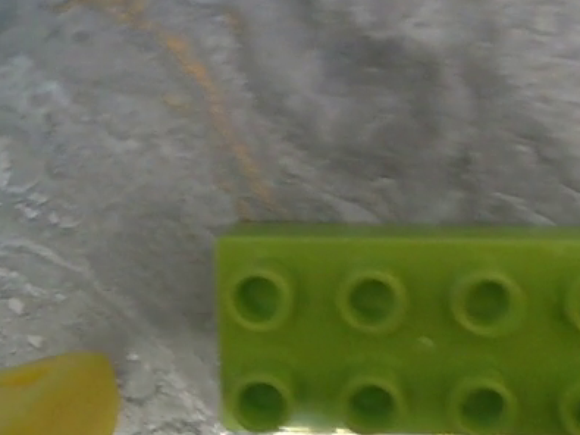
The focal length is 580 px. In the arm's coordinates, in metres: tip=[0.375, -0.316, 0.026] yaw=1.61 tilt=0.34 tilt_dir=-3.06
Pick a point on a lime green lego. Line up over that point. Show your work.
Lime green lego: pixel (430, 328)
Where the gripper would land: (376, 385)
Error right in the image ≈ 0.009 m
Error up in the image ≈ 0.013 m
Image right, in the arm's axes = (cos(yaw), sin(yaw)) = (cos(1.61), sin(1.61)) = (-0.039, 0.999)
Image up, in the arm's axes = (-sin(yaw), cos(yaw)) = (-0.999, -0.039)
Move = error right * image right + error up * image up = 0.009 * (-0.039, 0.999) + 0.013 * (-0.999, -0.039) = (-0.013, 0.008) m
New position = tip + move = (0.375, -0.316) + (-0.013, 0.008) = (0.362, -0.308) m
Distance to move = sqrt((-0.013)^2 + 0.008^2) = 0.015 m
Lined up to begin with (within 0.02 m)? 0.015 < 0.02, so yes
